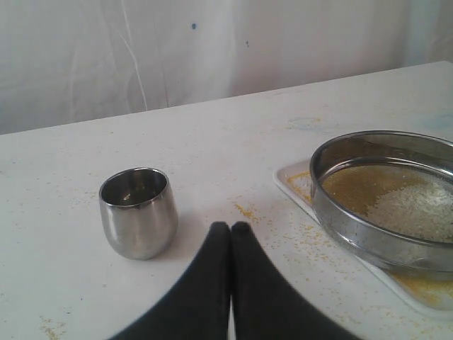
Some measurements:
For the cup to get to the tray at 428,297, it must be dragged across the image to the right.
The horizontal direction the sieve must move in the image to reach the cup is left.
the depth move for the sieve to reach the tray at 428,297, relative to the camera, is closer
The way the cup must go, vertically in the frame, to land at the tray at 428,297 is down.
